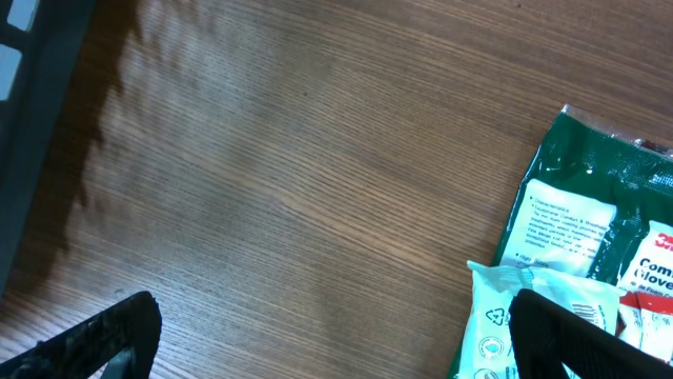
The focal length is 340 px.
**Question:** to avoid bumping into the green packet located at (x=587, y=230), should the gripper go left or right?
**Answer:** left

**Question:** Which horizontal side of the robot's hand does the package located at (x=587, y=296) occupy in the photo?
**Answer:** right

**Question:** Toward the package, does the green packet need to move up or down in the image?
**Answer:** down

